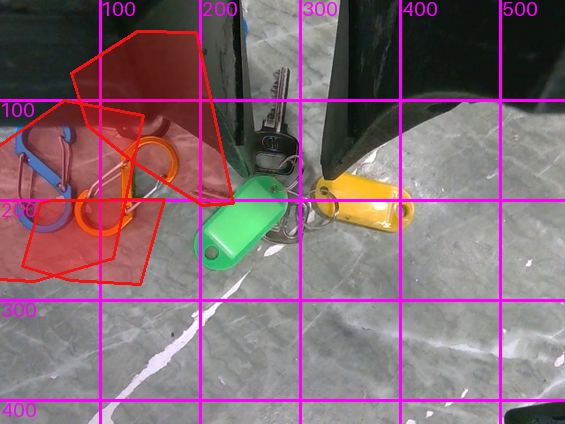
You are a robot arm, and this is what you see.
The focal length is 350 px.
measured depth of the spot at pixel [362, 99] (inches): 3
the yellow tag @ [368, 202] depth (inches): 6
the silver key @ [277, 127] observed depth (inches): 6
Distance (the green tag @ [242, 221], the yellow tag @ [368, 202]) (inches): 2
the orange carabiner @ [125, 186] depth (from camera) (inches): 6
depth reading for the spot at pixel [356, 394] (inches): 6
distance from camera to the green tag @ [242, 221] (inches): 6
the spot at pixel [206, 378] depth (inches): 6
